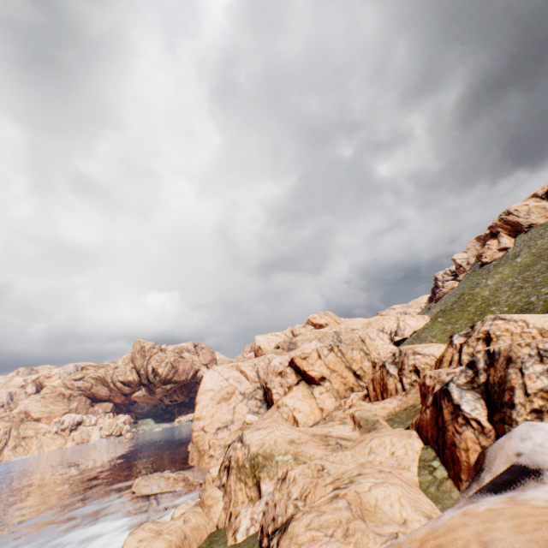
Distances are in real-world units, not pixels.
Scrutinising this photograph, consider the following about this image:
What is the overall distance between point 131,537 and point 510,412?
3017 centimetres

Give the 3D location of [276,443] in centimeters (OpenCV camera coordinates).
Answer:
(28, 1575, 2552)

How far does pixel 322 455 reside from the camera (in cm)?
2438

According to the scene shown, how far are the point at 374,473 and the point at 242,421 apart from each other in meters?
56.9

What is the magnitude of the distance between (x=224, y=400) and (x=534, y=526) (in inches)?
2902

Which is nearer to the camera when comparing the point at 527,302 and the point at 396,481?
the point at 396,481

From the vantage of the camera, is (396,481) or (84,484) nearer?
(396,481)

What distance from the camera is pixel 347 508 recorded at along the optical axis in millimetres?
12594

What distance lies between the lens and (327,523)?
11984 millimetres

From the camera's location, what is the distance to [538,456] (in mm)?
4117

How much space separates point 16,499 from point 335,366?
2695 inches

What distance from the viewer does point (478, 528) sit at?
114 inches

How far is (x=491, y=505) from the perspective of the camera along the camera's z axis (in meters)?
3.20

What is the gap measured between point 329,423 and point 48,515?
45709 millimetres

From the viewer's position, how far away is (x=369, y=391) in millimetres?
48750

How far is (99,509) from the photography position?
40344 mm

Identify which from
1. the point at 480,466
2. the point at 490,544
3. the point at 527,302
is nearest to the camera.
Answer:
the point at 490,544

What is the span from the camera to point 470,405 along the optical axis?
1583cm

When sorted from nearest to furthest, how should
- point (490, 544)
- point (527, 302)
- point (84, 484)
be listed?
point (490, 544) → point (527, 302) → point (84, 484)

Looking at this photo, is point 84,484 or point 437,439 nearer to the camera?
point 437,439

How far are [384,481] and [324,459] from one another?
223 inches

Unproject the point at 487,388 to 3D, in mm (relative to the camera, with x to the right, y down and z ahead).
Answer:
(12512, 6695, 16047)

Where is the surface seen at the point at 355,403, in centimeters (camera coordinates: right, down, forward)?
(1339, 2125, 4488)
